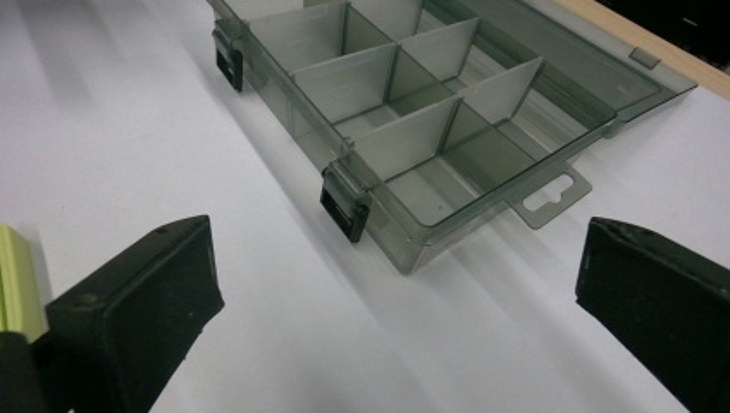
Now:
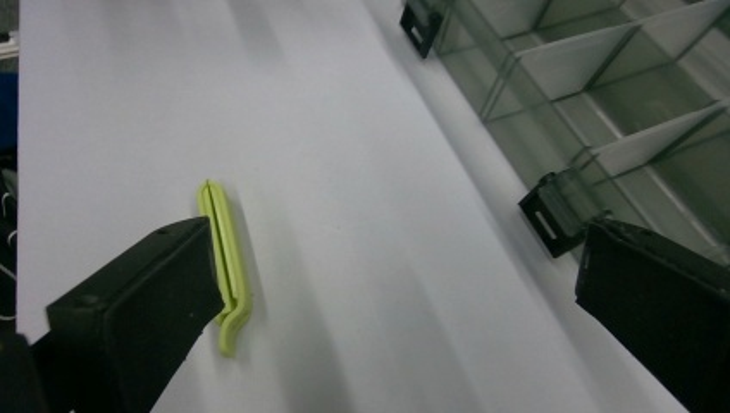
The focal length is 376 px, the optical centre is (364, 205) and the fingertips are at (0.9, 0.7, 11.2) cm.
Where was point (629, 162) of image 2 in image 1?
[415, 153]
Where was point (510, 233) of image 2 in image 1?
[316, 228]
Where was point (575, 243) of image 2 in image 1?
[358, 224]
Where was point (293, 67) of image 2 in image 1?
[108, 111]
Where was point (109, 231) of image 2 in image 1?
out of view
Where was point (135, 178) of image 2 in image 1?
out of view
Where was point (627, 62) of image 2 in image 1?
[403, 76]
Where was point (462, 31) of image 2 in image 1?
[259, 63]
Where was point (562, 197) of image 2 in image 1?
[339, 184]
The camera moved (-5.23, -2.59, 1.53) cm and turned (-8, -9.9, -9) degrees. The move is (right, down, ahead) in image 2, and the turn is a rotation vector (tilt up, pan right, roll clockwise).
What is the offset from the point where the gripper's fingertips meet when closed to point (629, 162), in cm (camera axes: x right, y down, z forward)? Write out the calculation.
Same point in image 1: (415, 153)
Lens distortion: small
Corrected for the turn = (415, 153) rotated by (8, 9.9, 9) degrees = (498, 109)
Disparity in x = 498 - 629 = -131 px
Pixels from centre = 498 - 364 = 134 px
Depth = (focal length × move right - pixels from centre × move ahead) / disparity = (376 × (-5.23) - 134 × 1.53) / (-131) = (-1966.48 - 205.02) / (-131) = -2171.5 / (-131) = 16.6 cm
Right of the camera = (x - centre x) × depth / focal length = (629 - 364) × 16.6 / 376 = 11.7 cm
Down from the camera = (y - centre y) × depth / focal length = (162 - 205) × 16.6 / 376 = -1.9 cm
From the fingertips = (right, down, depth) - fingertips = (11.7, -1.9, 16.6) - (0.9, 0.7, 11.2) = (10.8, -2.6, 5.4) cm
Between the fingers? no
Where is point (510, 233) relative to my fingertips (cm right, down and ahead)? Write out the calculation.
Same point in image 1: (316, 228)
Lens distortion: small
Corrected for the turn = (316, 228) rotated by (8, 9.9, 9) degrees = (382, 173)
Disparity in x = 382 - 510 = -128 px
Pixels from centre = 382 - 364 = 18 px
Depth = (focal length × move right - pixels from centre × move ahead) / disparity = (376 × (-5.23) - 18 × 1.53) / (-128) = (-1966.48 - 27.54) / (-128) = -1994.02 / (-128) = 15.6 cm
Right of the camera = (x - centre x) × depth / focal length = (510 - 364) × 15.6 / 376 = 6.1 cm
Down from the camera = (y - centre y) × depth / focal length = (233 - 205) × 15.6 / 376 = 1.2 cm
From the fingertips = (right, down, depth) - fingertips = (6.1, 1.2, 15.6) - (0.9, 0.7, 11.2) = (5.2, 0.5, 4.4) cm
Between the fingers? no
